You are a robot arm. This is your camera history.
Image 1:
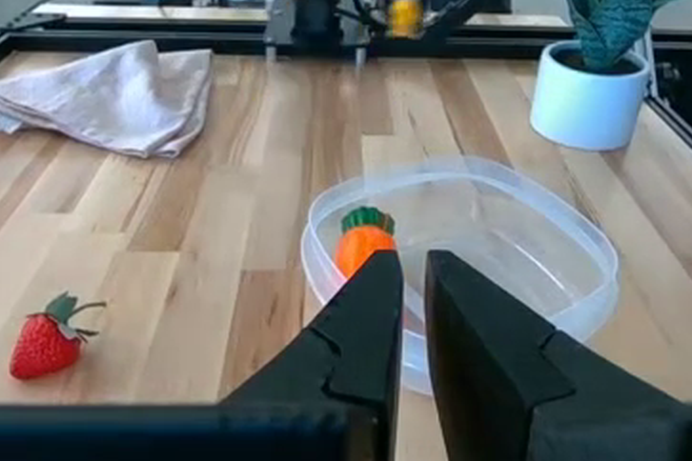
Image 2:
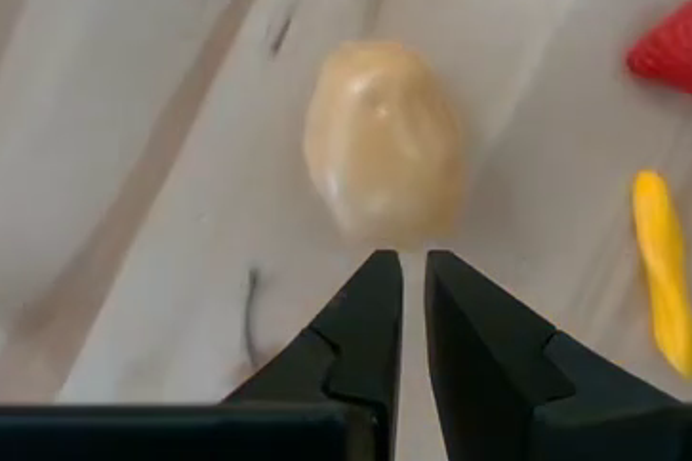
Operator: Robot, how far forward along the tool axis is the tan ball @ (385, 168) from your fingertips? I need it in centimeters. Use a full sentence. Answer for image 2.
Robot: For the fingertips to be even with the tan ball @ (385, 168), the arm must advance 8.5 cm.
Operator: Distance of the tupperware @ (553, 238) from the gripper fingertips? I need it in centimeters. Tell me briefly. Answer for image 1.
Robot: Straight-line range from the fingertips to the tupperware @ (553, 238): 35.3 cm.
